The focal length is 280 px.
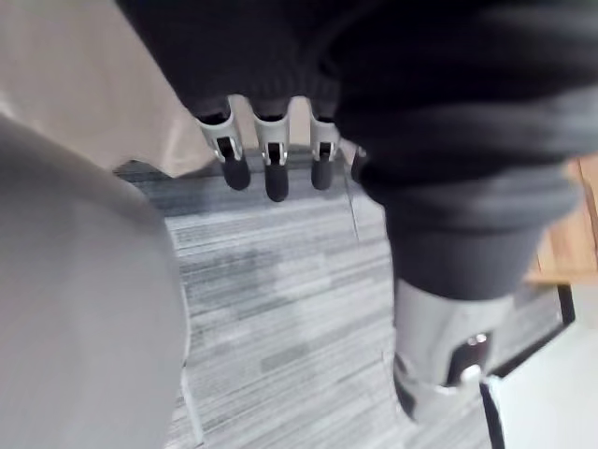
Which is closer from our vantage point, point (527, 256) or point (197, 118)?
point (527, 256)

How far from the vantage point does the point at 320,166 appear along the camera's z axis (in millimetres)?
167

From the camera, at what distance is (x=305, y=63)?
6.7 centimetres

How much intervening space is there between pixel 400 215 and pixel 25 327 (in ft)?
0.48

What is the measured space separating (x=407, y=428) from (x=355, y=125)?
0.94 meters

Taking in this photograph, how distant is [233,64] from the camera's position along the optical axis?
73 mm

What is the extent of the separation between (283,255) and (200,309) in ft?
0.69

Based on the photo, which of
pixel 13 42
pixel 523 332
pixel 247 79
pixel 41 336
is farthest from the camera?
pixel 523 332

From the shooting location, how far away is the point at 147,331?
0.18 m

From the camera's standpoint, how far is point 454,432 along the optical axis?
0.85 metres

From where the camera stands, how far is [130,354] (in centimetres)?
16.2

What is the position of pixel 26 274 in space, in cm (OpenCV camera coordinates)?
(-11.5, 1.7, 11.6)

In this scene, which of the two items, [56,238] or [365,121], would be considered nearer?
[365,121]

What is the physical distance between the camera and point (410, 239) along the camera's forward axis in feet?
0.22

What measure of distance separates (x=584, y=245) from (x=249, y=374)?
3.441ft

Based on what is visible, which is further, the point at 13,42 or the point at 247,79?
the point at 13,42

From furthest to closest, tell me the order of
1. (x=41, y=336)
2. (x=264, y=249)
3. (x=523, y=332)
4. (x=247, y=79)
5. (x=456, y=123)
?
1. (x=523, y=332)
2. (x=264, y=249)
3. (x=41, y=336)
4. (x=247, y=79)
5. (x=456, y=123)

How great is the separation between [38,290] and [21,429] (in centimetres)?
5.2

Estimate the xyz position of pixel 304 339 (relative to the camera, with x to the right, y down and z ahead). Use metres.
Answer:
(-0.007, 0.249, 0.666)

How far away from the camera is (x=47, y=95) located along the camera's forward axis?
9.01 inches

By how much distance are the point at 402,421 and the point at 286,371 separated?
1.263 feet

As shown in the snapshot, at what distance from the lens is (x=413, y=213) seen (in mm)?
62

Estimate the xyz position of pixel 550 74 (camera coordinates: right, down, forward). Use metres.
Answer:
(0.038, -0.025, 0.044)
